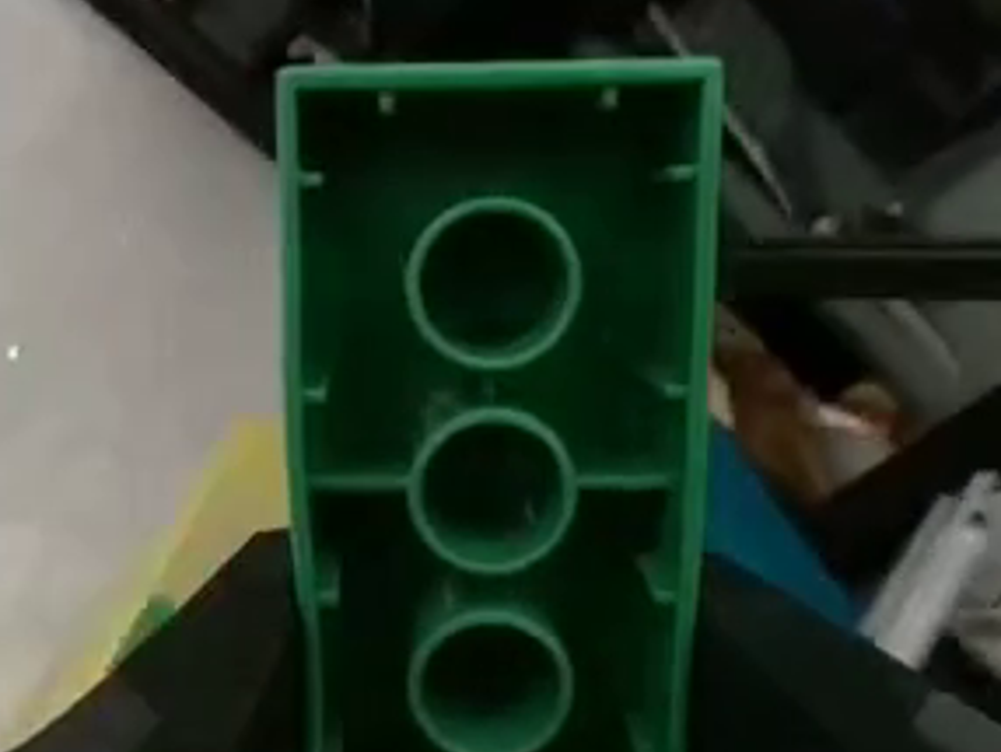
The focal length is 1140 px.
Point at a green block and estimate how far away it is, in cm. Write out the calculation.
Location: (470, 578)
Edge pixels: (292, 472), (705, 472)
Apparent span = 705 - 292 = 413 px
True span ≈ 3.2 cm
Distance = focal length * true span / apparent span = 1140 * 3.2 / 413 = 8.8 cm
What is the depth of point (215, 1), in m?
0.470
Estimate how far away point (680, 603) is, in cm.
8.7
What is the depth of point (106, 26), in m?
0.451
